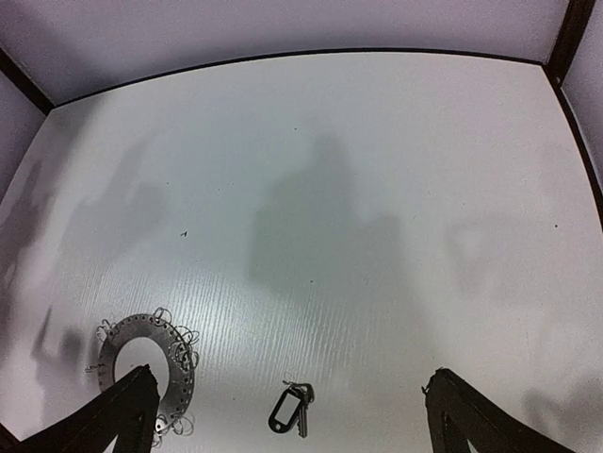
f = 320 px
Determine if the end effector, advanced 5 centimetres along its pointing direction, would still be short of the black key @ (294, 414). (yes/no) Answer: yes
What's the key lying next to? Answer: a black tag
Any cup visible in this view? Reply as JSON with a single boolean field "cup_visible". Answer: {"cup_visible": false}
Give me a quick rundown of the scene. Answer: A mostly empty white surface with a dark edge, with soft shadows falling across it. A grey metal ring with wire loops around it sits at the lower left, and a key with a black tag lies near the bottom middle. Two dark gripper fingers poke in from the bottom corners.
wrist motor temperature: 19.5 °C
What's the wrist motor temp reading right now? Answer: 19.5 °C
